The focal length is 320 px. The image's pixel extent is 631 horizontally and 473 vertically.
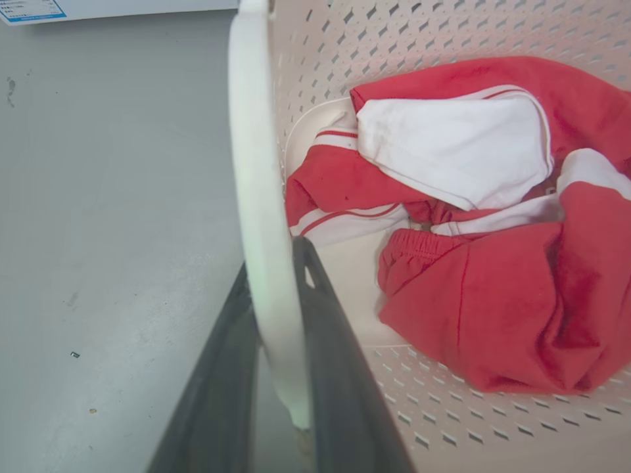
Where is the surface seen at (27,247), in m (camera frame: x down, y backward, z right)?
(0.016, -0.389, -0.381)

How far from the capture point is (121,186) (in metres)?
0.416

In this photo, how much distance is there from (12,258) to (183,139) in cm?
27.7

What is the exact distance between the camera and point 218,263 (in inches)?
16.51

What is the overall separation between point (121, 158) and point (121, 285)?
175 millimetres

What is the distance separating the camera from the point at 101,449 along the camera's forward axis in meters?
0.376

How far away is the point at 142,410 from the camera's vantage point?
1.267 ft

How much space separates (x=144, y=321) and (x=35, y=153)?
284 millimetres

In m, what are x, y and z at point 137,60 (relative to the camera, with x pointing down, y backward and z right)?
(-0.258, -0.437, -0.260)

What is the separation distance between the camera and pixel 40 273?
387mm

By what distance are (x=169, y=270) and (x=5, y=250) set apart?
0.222 metres

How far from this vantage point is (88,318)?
39.0cm

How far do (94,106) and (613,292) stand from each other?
1.918 ft

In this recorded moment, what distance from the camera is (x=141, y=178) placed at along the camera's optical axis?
0.421m

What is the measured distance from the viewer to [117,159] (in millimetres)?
421

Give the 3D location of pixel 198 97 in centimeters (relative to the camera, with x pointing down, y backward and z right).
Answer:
(-20.2, -44.5, -17.0)

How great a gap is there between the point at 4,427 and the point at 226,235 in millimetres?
376

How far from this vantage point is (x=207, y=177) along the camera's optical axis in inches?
17.05
